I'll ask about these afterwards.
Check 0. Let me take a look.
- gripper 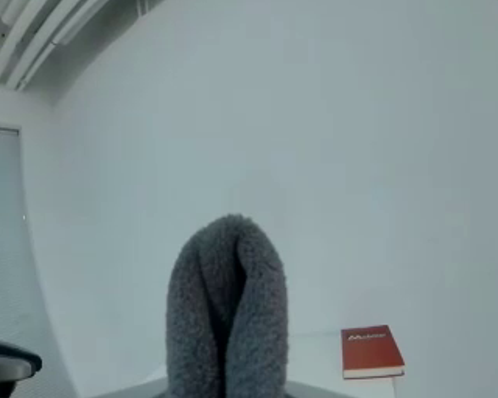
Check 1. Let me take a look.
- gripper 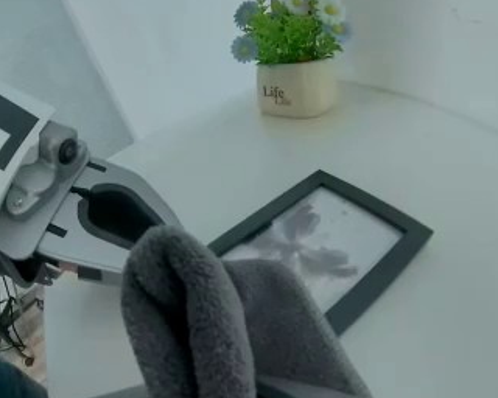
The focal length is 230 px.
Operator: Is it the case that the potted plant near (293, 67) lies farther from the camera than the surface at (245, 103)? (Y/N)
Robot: N
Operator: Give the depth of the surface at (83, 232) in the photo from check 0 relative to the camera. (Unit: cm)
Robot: The camera is separated from the surface at (83, 232) in the photo from check 0 by 133.3 cm.
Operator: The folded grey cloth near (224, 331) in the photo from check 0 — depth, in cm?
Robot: The folded grey cloth near (224, 331) in the photo from check 0 has a depth from the camera of 6.2 cm.
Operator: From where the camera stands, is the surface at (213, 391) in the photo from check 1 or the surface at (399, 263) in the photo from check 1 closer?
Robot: Measured from the camera, the closer of the surface at (213, 391) in the photo from check 1 and the surface at (399, 263) in the photo from check 1 is the surface at (213, 391) in the photo from check 1.
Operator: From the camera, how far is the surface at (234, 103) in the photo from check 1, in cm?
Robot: In camera coordinates, the surface at (234, 103) in the photo from check 1 has a depth of 48.3 cm.
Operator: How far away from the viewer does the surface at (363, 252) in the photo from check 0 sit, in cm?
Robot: The surface at (363, 252) in the photo from check 0 is at a depth of 77.9 cm.
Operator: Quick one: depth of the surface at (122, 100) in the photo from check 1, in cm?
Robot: The picture puts the surface at (122, 100) in the photo from check 1 at a depth of 127.2 cm.
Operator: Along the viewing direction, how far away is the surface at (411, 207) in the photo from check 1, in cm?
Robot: The surface at (411, 207) in the photo from check 1 lies at roughly 19.1 cm from the camera.
